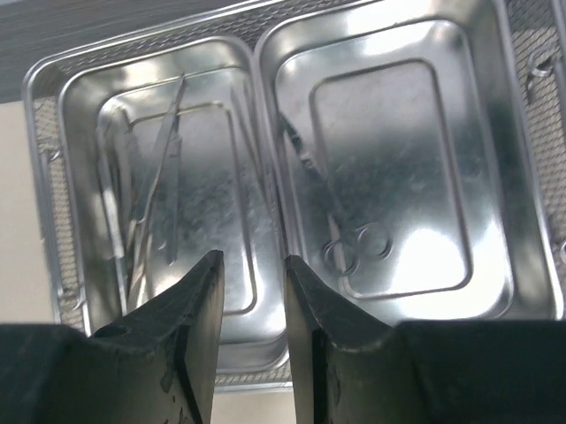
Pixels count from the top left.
Report the depth value at pixel (169, 224).
Answer: 31.4 cm.
Could you check which is nearer to the camera, pixel (112, 102) or pixel (555, 333)?
Answer: Pixel (555, 333).
What distance is pixel (227, 301) from the camera at?
Answer: 30.8 cm.
Looking at this photo, what's the depth of pixel (134, 26)?
Answer: 33.0 cm.
Straight-line distance, pixel (112, 102) to pixel (215, 115)?
Answer: 9.2 cm.
What is the depth value of pixel (215, 115)?
Answer: 31.1 cm.
In this picture, how far from the camera is pixel (481, 181)?
Answer: 28.5 cm.
How far is pixel (227, 301) to pixel (169, 224)?
Answer: 8.0 cm.
